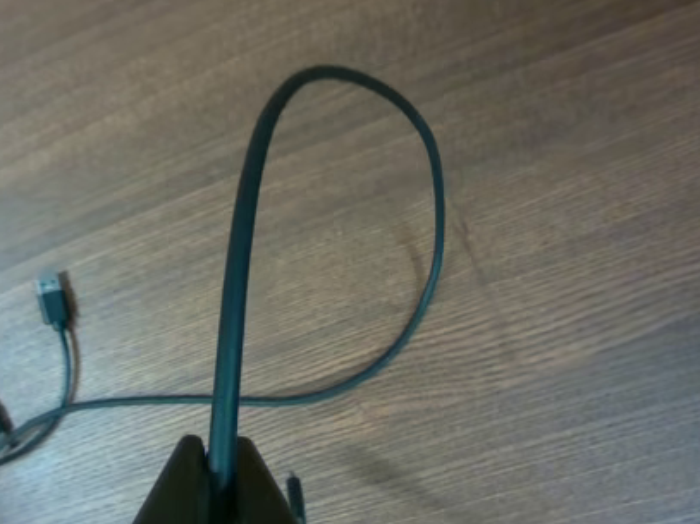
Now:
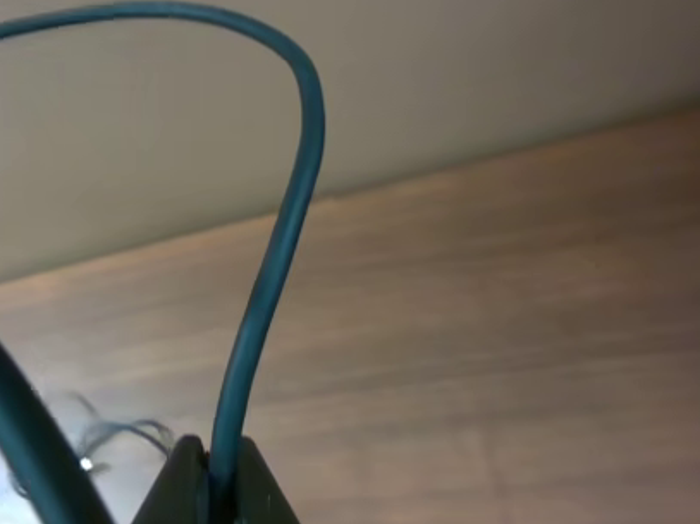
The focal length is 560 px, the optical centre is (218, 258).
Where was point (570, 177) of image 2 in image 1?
out of view
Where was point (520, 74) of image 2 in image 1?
out of view
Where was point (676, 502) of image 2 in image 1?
out of view
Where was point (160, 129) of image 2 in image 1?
out of view
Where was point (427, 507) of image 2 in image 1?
[371, 336]
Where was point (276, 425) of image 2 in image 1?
[111, 262]
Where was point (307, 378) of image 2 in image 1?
[147, 175]
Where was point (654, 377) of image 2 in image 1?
out of view
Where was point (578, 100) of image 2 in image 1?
out of view
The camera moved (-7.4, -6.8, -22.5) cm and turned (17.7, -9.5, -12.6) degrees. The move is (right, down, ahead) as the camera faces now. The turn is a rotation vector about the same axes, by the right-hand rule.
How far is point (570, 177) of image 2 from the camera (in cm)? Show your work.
Same point in image 1: out of view, so can't triangulate
Depth by eye ~ 58.0 cm
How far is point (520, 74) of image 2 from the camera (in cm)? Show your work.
Same point in image 1: out of view, so can't triangulate
Depth by eye ~ 54.5 cm
